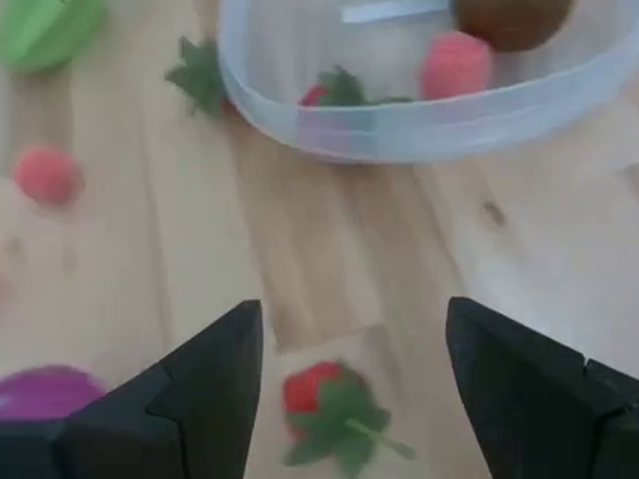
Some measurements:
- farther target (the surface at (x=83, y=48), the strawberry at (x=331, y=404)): the surface at (x=83, y=48)
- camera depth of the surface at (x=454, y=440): 17.1 centimetres
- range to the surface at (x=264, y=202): 22.7 centimetres
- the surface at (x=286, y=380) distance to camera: 19.0 centimetres
